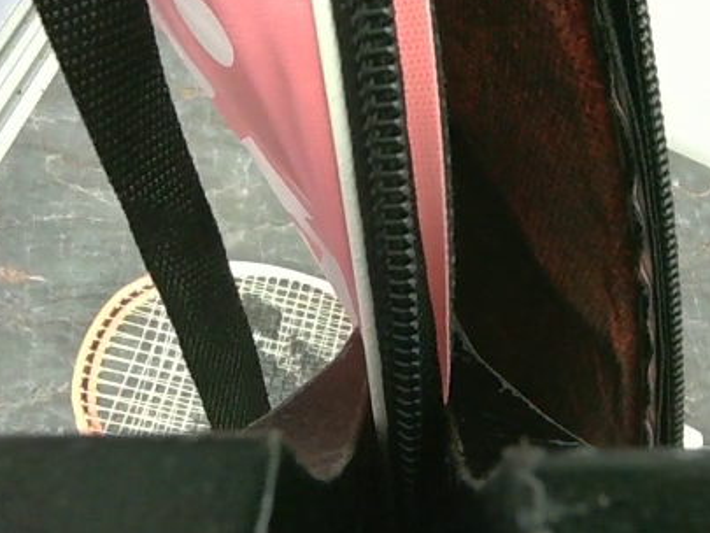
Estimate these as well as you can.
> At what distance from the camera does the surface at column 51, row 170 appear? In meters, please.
0.562 meters.
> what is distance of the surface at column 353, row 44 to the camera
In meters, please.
0.069 meters.
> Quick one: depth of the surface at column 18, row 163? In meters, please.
0.557 meters.
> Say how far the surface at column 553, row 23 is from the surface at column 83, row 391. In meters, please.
0.481 meters.
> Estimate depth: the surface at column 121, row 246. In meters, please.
0.555 meters.
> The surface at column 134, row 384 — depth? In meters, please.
0.518 meters.
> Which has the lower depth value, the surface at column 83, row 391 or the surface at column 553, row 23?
The surface at column 553, row 23.
